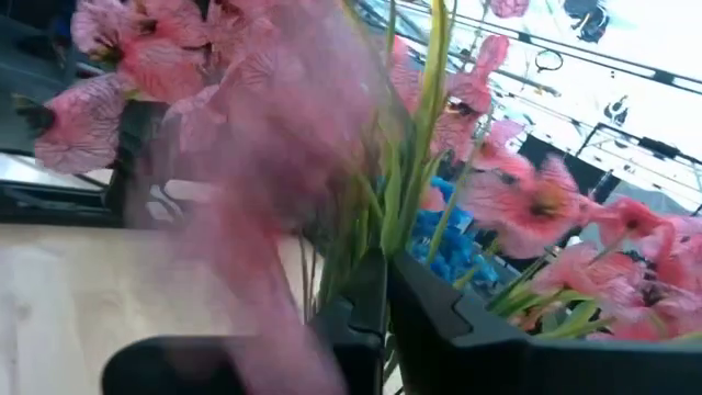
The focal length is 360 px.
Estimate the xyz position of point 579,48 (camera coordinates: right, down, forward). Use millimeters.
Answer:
(2223, -1475, 3441)

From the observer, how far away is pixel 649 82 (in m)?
3.080

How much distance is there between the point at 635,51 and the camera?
10.372 feet

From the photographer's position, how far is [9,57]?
2046 mm

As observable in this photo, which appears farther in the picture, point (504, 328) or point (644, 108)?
point (644, 108)

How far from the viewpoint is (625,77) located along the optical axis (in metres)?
3.197

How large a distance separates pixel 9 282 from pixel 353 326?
0.482 meters

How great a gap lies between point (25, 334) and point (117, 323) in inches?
2.99

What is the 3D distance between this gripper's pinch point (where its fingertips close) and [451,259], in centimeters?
27.4

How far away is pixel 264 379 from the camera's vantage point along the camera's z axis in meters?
0.036

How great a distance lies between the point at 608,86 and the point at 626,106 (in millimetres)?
263

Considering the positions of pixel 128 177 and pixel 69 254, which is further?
pixel 128 177

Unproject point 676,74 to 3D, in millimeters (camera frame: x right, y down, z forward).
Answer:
(2723, -1056, 2962)

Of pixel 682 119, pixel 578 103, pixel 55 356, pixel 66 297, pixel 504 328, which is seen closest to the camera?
pixel 504 328

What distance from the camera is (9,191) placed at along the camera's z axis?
0.435m

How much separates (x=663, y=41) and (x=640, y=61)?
21.4 cm

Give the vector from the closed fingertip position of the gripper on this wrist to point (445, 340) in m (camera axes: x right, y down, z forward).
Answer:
(0.005, 0.004, -0.052)

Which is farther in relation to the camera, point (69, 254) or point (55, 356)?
point (69, 254)

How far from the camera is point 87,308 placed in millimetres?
389

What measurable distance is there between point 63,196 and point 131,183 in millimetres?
88

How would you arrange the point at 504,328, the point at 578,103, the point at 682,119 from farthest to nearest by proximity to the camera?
the point at 578,103 > the point at 682,119 > the point at 504,328

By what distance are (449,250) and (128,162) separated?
448mm

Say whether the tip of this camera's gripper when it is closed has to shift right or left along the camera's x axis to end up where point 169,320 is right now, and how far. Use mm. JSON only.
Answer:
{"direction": "left", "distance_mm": 234}

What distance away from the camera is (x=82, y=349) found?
0.350 meters

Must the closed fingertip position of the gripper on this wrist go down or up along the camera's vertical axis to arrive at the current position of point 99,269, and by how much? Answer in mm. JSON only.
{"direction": "down", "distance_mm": 70}

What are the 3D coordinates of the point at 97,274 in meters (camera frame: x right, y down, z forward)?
(-0.316, 0.093, 0.434)

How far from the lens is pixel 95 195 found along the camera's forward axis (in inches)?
20.92
